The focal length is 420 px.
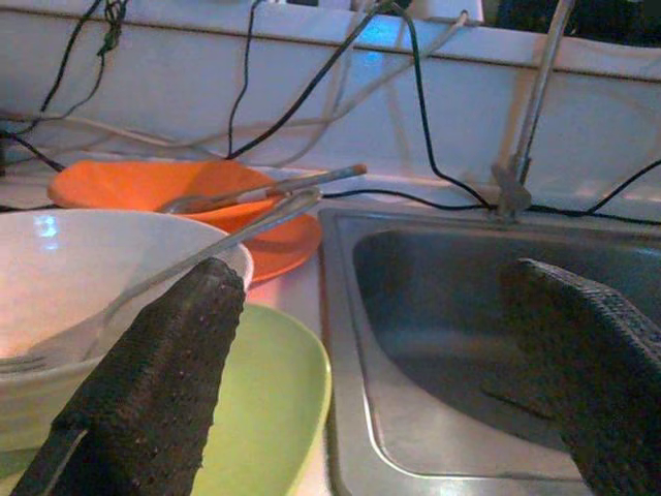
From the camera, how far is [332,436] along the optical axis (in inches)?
7.76

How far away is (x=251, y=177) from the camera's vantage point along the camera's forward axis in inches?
16.96

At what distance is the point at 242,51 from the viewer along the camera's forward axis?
51.0cm

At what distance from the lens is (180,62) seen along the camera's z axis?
515mm

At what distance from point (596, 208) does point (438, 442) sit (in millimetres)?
554

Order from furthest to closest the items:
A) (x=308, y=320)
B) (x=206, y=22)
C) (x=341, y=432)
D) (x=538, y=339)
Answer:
(x=206, y=22)
(x=308, y=320)
(x=341, y=432)
(x=538, y=339)

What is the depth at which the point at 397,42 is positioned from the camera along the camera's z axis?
0.51 m

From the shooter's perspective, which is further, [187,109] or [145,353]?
[187,109]

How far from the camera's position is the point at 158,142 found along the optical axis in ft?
1.79

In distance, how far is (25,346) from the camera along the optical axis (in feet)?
0.66

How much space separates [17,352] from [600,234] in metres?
0.64

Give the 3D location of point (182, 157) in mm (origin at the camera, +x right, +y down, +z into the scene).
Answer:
(-202, -120, 554)

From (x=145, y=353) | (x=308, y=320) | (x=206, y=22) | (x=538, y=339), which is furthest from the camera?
(x=206, y=22)

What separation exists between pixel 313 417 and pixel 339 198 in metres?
0.42

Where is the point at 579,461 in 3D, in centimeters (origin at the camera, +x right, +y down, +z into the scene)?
(4.3, 3.8, 7.4)

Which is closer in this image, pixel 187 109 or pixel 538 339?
pixel 538 339

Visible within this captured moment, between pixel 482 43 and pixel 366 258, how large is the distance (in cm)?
30.2

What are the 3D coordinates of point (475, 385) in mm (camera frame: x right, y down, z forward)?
(177, 173, 525)

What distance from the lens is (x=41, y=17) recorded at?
1.597 ft

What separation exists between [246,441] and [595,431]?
5.81 inches

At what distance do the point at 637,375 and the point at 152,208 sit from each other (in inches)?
16.14

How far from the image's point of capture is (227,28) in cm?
49.3

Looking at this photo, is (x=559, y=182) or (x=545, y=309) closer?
(x=545, y=309)
